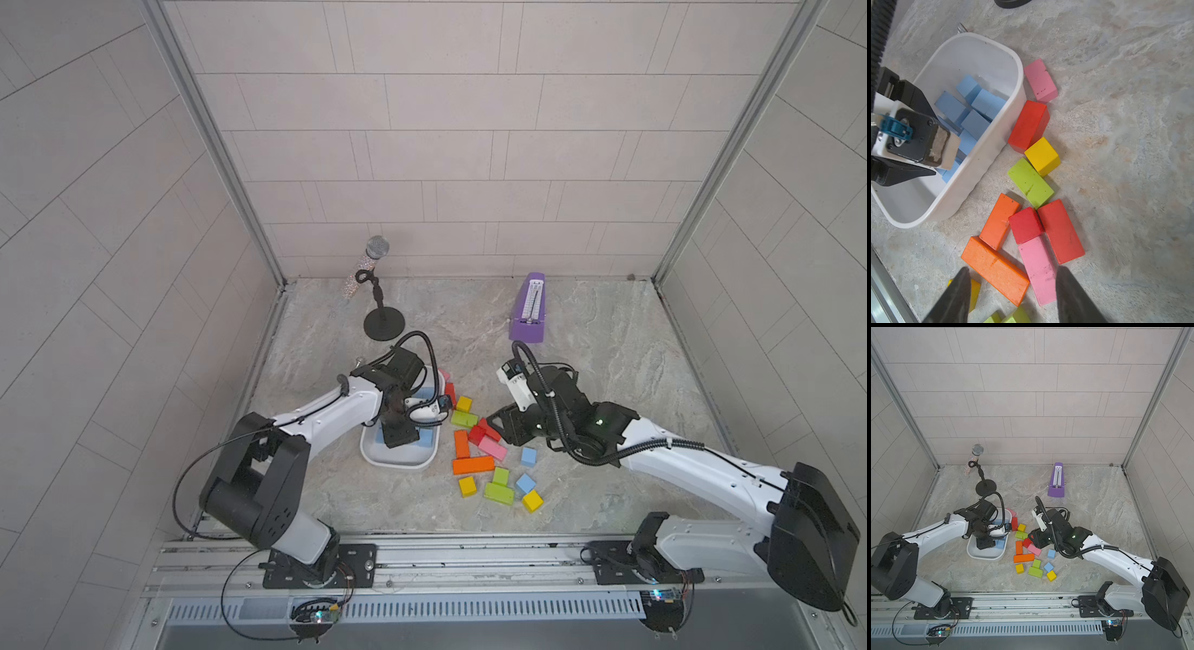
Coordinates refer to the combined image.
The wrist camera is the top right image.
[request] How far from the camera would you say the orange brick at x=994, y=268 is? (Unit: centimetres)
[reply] 21.6 cm
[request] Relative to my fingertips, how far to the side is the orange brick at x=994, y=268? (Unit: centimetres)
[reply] 2.4 cm to the left
